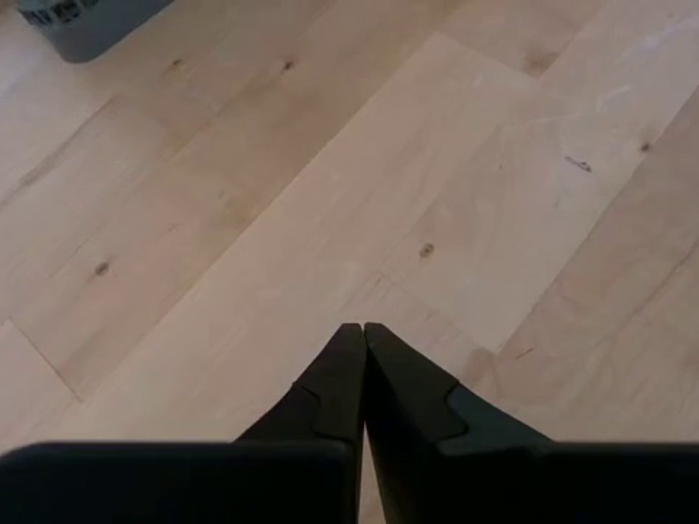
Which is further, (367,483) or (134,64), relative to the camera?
(134,64)

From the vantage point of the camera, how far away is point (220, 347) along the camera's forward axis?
0.157 m

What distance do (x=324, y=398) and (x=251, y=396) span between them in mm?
90

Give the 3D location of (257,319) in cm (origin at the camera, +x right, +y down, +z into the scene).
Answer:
(-3.2, 2.0, 16.0)

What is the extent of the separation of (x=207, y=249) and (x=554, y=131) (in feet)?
0.442

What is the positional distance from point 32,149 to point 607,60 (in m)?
0.240

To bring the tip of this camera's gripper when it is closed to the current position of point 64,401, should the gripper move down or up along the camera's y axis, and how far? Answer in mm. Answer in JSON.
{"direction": "down", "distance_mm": 27}

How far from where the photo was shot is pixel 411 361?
8.3cm

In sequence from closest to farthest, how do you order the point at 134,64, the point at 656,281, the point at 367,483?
the point at 367,483 → the point at 656,281 → the point at 134,64

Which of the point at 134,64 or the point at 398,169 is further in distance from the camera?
the point at 134,64

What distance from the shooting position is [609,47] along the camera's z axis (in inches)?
7.48

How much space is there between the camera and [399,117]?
0.186 meters

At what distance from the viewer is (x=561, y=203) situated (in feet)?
0.547

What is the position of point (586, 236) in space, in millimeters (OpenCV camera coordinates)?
(79, -8, 161)

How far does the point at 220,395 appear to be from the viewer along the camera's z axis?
5.96 inches

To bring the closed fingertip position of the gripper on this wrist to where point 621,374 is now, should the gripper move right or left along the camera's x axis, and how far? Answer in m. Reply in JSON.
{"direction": "right", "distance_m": 0.077}

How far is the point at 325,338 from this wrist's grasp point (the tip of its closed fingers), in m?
0.048

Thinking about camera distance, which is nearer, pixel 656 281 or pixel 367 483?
pixel 367 483

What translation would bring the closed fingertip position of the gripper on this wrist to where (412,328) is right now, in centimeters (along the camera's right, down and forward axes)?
(1.7, 0.1, 4.5)

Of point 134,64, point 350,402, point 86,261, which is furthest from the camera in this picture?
point 134,64

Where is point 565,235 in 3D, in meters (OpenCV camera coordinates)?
(0.072, -0.009, 0.162)

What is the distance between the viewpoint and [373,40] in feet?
0.665

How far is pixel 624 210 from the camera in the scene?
0.164m

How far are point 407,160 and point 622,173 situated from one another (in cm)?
7.4

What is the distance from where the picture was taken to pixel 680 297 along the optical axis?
15.1 cm

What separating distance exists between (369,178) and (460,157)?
35mm

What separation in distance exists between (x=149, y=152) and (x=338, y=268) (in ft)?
0.316
